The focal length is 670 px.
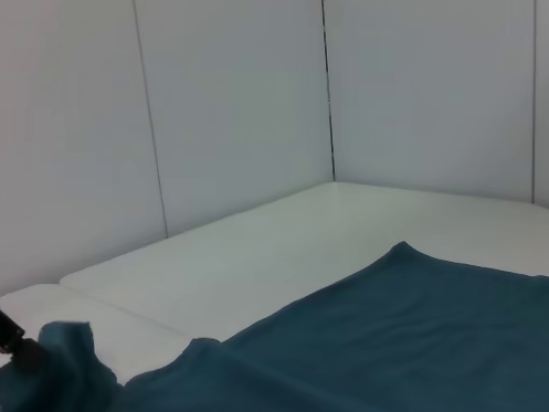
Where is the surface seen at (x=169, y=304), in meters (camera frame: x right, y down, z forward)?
(-0.123, 0.115, 0.783)

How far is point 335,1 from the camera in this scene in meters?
1.208

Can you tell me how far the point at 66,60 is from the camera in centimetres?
90.7

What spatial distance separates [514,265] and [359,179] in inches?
20.03

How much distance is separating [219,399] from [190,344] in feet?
0.314

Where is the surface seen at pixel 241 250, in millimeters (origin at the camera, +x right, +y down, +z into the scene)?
(-47, 63, 951)

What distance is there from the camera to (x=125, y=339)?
699 mm

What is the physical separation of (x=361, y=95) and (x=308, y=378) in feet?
2.433

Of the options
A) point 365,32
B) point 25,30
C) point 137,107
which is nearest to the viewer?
point 25,30

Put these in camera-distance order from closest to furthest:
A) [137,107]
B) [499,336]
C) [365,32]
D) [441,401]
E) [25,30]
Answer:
[441,401]
[499,336]
[25,30]
[137,107]
[365,32]

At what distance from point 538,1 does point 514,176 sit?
25.8 centimetres

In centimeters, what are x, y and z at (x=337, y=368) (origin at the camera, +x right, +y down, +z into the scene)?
(5.5, 14.2, 59.1)

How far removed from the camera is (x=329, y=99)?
1.278 meters

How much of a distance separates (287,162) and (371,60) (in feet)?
0.771

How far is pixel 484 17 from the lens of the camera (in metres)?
1.015

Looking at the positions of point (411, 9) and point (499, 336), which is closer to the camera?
point (499, 336)

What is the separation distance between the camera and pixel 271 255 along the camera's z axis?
0.916 metres

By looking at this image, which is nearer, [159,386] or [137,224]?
[159,386]

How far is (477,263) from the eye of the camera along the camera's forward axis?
2.663 feet

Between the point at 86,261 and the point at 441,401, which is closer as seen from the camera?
the point at 441,401

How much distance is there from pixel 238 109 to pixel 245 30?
13.2cm

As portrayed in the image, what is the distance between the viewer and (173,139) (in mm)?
1048

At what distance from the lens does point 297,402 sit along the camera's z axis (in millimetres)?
539
